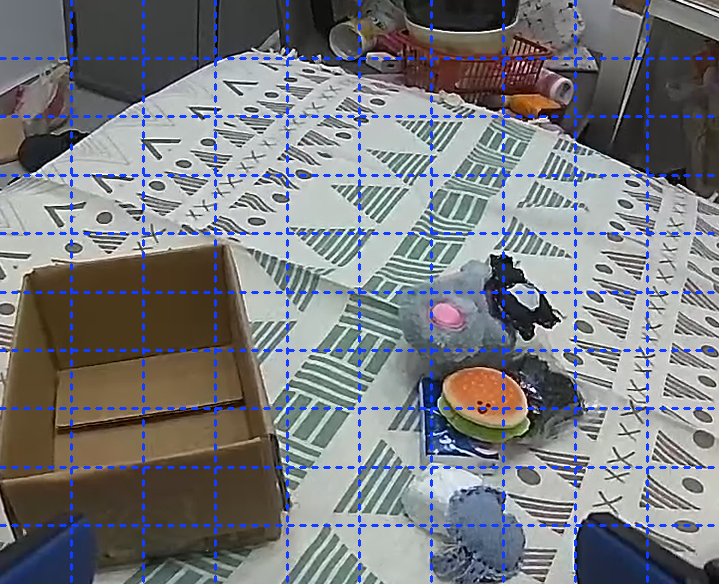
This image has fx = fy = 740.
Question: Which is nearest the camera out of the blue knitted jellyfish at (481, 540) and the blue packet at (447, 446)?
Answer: blue knitted jellyfish

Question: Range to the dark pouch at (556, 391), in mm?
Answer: 517

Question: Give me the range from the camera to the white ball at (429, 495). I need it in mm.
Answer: 442

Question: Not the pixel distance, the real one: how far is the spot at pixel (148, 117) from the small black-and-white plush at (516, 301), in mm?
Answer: 517

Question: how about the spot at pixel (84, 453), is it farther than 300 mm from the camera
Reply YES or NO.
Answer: YES

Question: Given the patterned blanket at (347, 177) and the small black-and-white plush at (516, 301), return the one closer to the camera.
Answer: small black-and-white plush

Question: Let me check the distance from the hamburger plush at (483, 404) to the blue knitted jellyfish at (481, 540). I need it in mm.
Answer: 93

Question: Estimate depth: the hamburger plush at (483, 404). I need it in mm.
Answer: 475

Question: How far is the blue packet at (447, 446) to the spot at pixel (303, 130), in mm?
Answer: 465

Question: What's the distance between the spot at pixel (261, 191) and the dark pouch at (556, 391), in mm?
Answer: 371

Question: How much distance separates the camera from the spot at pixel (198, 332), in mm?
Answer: 552

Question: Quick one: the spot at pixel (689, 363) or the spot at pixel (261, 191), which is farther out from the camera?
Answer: spot at pixel (261, 191)

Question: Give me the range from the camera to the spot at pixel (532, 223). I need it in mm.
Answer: 725

